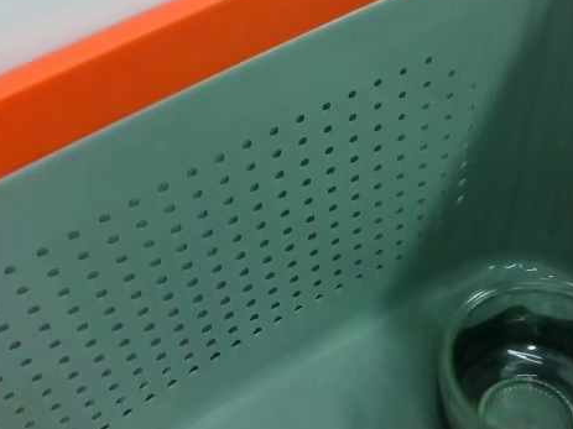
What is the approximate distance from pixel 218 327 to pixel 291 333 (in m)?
0.04

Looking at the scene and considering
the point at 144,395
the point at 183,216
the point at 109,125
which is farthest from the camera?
the point at 144,395

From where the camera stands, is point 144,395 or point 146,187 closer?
point 146,187

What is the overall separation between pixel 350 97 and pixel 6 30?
0.11 meters

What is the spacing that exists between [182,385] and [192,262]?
7.0cm

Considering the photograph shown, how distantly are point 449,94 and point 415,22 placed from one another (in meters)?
0.04

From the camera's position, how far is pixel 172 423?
32.0 cm

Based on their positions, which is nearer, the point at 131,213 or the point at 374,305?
the point at 131,213

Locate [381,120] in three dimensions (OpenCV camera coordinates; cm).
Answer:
(3.4, -3.3, 26.8)

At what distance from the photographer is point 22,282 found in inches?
8.76

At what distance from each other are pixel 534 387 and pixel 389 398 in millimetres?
60

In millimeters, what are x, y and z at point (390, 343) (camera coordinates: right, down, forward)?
(47, 58, 345)

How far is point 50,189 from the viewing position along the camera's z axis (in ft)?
0.68

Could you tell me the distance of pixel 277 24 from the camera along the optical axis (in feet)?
0.71

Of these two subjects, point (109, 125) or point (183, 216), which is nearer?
point (109, 125)

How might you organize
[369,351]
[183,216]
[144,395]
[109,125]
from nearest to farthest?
[109,125] < [183,216] < [144,395] < [369,351]

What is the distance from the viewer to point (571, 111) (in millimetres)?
289

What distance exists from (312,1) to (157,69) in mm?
50

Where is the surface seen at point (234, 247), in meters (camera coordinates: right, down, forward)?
(-0.019, 0.012, 0.269)

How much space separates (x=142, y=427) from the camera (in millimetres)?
309

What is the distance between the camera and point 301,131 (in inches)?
9.80

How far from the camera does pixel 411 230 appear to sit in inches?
12.79

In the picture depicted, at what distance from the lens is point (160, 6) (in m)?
0.20
